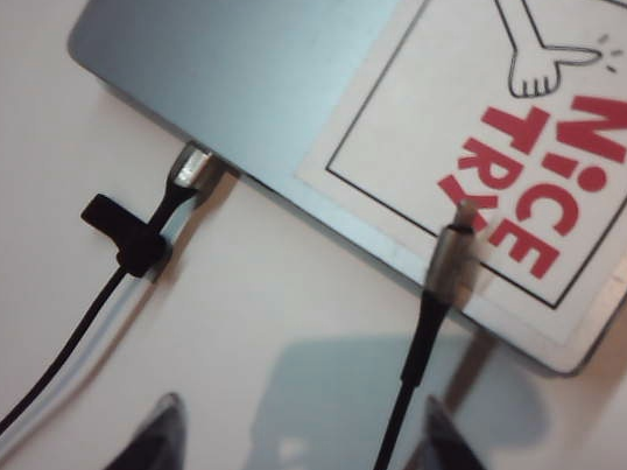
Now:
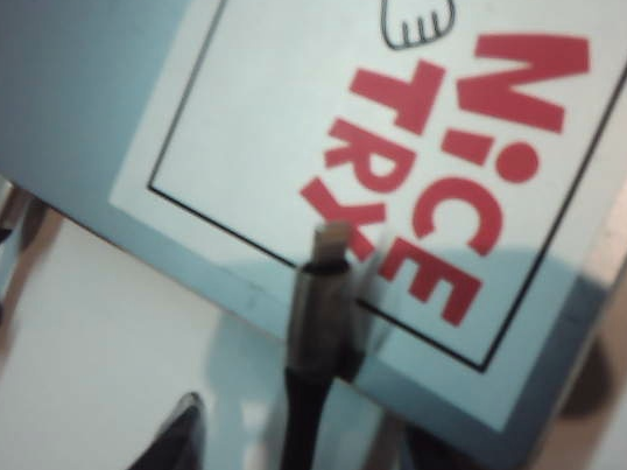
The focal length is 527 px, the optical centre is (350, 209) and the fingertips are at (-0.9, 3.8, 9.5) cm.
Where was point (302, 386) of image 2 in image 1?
[435, 303]
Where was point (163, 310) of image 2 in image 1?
[307, 262]
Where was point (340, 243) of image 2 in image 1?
[469, 216]
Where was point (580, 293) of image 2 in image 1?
[625, 264]
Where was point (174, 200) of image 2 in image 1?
[344, 179]
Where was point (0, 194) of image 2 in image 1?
[197, 163]
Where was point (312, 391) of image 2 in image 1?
[439, 309]
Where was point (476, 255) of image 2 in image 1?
[557, 235]
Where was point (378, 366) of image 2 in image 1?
[482, 300]
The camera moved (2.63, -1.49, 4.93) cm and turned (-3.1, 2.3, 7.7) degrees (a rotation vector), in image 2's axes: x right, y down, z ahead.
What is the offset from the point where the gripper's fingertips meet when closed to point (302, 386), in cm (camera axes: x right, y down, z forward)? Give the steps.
In image 1: (435, 303)
Lens distortion: small
Without the rotation = (435, 303) rotated by (3.1, -2.3, -7.7) degrees = (423, 263)
Parallax in y = 263 - 386 = -123 px
Pixels from centre = 263 - 209 = 54 px
Depth = (focal length · move down - pixels from centre · move ahead) / parallax = (527 · (-1.49) - 54 · 4.93) / (-123) = (-785.23 - 266.22) / (-123) = -1051.45 / (-123) = 8.5 cm
Right of the camera = (x - centre x) · depth / focal length = (302 - 350) · 8.5 / 527 = -0.8 cm
Down from the camera = (y - centre y) · depth / focal length = (386 - 209) · 8.5 / 527 = 2.9 cm
Offset = (right, down, depth) - fingertips = (-0.8, 2.9, 8.5) - (-0.9, 3.8, 9.5) = (0.1, -0.9, -1.0) cm
If I closed now, would that point be between the fingertips? maybe
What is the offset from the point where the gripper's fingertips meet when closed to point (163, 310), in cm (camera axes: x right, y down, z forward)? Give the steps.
In image 1: (307, 262)
Lens distortion: small
Without the rotation = (307, 262) rotated by (3.1, -2.3, -7.7) degrees = (291, 240)
Parallax in x = 291 - 163 = 128 px
Pixels from centre = 291 - 350 = -59 px
Depth = (focal length · move right - pixels from centre · move ahead) / parallax = (527 · 2.63 - (-59) · 4.93) / 128 = (1386.01 - (-290.87)) / 128 = 1676.88 / 128 = 13.1 cm
Right of the camera = (x - centre x) · depth / focal length = (163 - 350) · 13.1 / 527 = -4.6 cm
Down from the camera = (y - centre y) · depth / focal length = (310 - 209) · 13.1 / 527 = 2.5 cm
Offset = (right, down, depth) - fingertips = (-4.6, 2.5, 13.1) - (-0.9, 3.8, 9.5) = (-3.7, -1.3, 3.6) cm
If I closed now, would that point be between the fingertips? no
